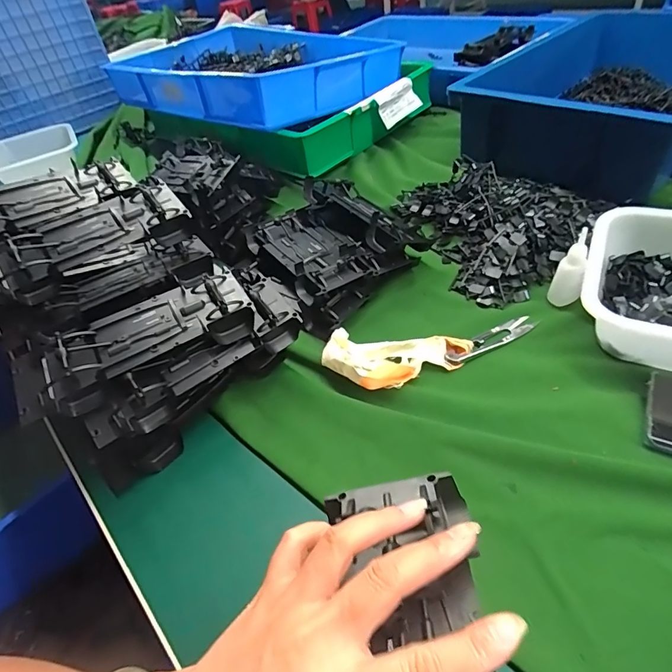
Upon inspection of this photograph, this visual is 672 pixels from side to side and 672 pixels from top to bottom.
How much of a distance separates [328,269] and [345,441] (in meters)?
0.181

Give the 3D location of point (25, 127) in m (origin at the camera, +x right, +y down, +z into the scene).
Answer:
(-0.758, -0.511, 1.033)

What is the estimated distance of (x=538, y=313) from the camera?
0.429 metres

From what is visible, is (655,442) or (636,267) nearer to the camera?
(655,442)

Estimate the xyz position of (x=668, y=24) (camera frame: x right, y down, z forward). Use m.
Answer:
(0.536, -0.502, 0.680)

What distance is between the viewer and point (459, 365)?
39.8cm

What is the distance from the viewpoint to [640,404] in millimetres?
342

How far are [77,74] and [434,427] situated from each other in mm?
1217

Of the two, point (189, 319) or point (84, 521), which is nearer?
point (189, 319)

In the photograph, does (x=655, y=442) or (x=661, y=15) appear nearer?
(x=655, y=442)

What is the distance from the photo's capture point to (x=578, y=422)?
339 millimetres

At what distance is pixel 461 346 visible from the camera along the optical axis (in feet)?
1.318

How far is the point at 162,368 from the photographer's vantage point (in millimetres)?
357

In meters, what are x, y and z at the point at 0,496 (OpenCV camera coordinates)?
(-1.104, 0.528, 1.392)

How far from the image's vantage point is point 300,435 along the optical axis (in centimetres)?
36.5

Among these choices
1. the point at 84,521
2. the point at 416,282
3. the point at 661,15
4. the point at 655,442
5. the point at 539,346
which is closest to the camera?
the point at 655,442

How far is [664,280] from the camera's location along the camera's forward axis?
1.350ft

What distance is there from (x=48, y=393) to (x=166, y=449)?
0.351 ft

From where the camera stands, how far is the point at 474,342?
0.404 metres

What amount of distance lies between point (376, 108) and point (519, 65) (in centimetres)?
23.1

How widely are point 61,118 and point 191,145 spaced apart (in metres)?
0.664

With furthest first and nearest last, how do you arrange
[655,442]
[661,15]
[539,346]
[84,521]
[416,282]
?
[84,521]
[661,15]
[416,282]
[539,346]
[655,442]

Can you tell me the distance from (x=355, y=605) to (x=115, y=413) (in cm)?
25.0
